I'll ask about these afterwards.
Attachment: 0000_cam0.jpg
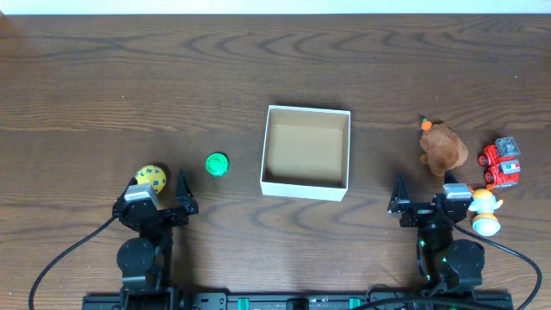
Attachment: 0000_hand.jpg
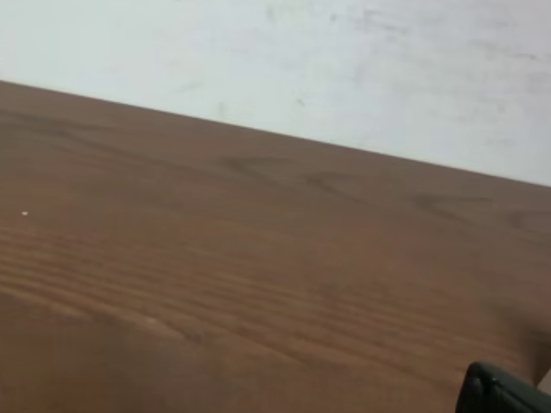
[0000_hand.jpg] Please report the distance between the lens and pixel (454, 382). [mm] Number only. 341
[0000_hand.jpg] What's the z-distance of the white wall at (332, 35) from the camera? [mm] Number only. 549
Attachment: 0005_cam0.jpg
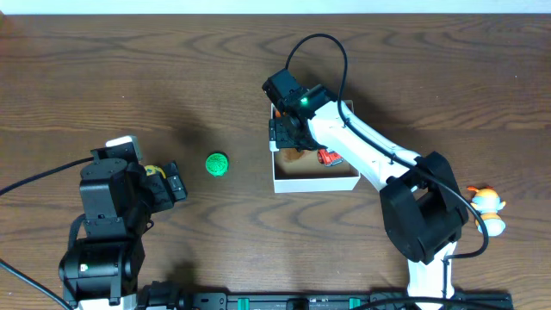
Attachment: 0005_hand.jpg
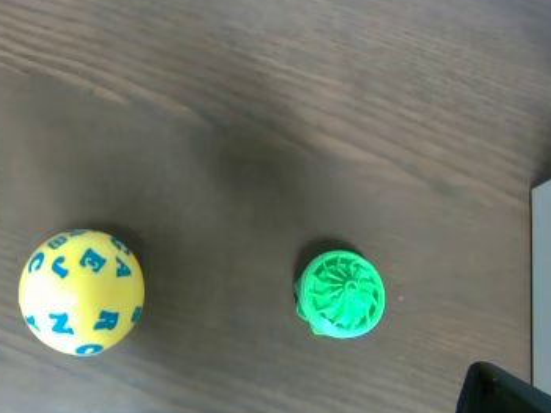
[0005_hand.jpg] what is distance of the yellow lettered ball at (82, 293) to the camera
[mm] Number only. 237
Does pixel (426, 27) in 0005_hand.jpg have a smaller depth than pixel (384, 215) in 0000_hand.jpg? yes
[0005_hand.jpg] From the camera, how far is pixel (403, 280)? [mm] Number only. 351
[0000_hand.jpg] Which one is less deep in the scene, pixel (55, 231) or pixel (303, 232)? pixel (55, 231)
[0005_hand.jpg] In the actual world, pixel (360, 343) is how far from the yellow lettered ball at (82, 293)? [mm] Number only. 178
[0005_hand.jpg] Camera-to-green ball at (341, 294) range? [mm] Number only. 308
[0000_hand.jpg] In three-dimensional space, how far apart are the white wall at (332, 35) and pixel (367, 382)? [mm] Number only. 366
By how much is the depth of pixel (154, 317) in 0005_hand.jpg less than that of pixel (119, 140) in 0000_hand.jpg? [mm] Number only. 217
